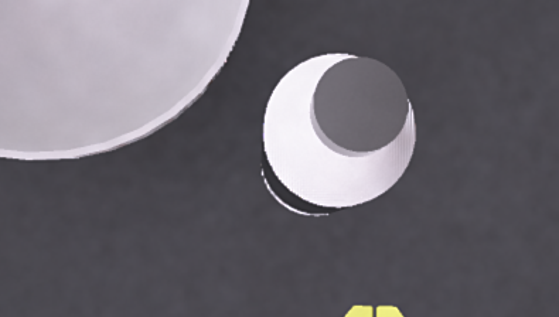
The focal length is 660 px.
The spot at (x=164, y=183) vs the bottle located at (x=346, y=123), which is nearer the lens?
Looks like the bottle located at (x=346, y=123).

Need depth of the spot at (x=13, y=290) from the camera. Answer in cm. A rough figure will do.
About 34 cm.

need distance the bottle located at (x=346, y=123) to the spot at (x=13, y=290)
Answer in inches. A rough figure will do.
Just about 9 in.

